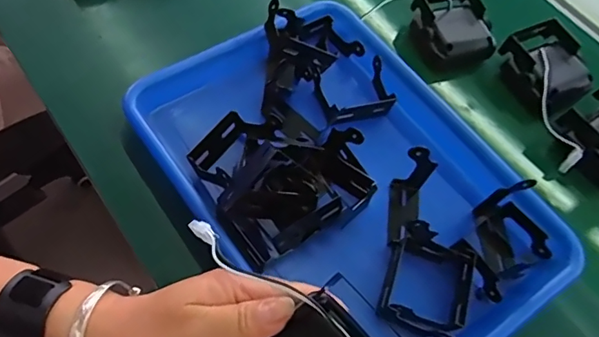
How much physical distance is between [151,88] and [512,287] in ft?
1.12

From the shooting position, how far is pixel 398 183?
45.0 cm

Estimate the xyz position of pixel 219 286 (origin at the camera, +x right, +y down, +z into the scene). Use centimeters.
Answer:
(-4.7, 6.8, 29.0)

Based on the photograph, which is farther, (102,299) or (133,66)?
(133,66)

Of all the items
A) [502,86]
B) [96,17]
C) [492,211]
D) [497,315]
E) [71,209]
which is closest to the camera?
[497,315]

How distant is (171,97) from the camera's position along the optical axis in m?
0.45

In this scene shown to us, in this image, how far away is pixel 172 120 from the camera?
1.467ft

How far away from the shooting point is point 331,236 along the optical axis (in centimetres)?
42.6

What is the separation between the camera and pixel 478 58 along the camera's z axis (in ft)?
1.82

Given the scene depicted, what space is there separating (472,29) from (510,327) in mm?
302

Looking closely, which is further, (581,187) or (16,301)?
(581,187)

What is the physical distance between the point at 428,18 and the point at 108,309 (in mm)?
422

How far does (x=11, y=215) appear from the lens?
2.447 ft

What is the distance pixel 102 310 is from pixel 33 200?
0.56 metres

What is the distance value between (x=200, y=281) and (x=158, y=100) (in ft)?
0.68

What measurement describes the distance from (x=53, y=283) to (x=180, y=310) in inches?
3.61

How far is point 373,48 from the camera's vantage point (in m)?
0.52

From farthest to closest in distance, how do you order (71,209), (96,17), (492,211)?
1. (71,209)
2. (96,17)
3. (492,211)

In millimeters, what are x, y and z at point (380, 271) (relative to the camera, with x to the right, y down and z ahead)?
(62, 82, 413)

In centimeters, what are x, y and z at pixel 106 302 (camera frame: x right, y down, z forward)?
(-11.7, 8.1, 29.6)

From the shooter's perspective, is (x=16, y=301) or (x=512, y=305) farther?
(x=512, y=305)

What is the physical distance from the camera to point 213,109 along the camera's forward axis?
464 mm

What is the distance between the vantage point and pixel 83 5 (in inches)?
19.84
